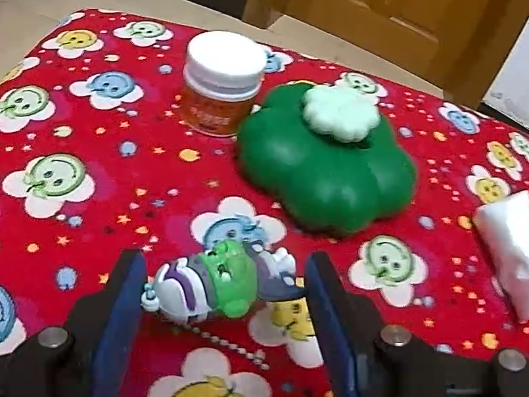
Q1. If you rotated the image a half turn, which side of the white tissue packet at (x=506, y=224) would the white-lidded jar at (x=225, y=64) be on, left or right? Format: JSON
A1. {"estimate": "right"}

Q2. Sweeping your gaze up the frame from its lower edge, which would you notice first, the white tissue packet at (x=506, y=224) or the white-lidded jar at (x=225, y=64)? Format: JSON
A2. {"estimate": "the white tissue packet"}

